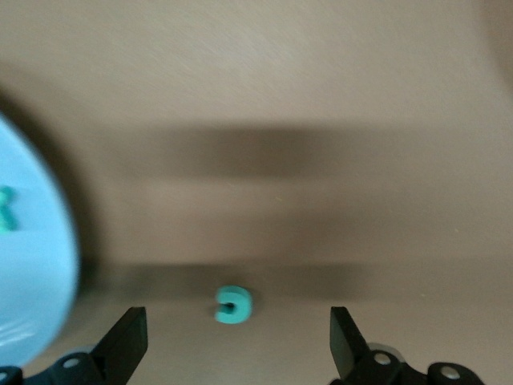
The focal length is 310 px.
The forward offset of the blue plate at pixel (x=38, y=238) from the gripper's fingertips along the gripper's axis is 0.7 inches.
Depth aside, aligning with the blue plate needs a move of 4.6 inches left and 1.4 inches up.
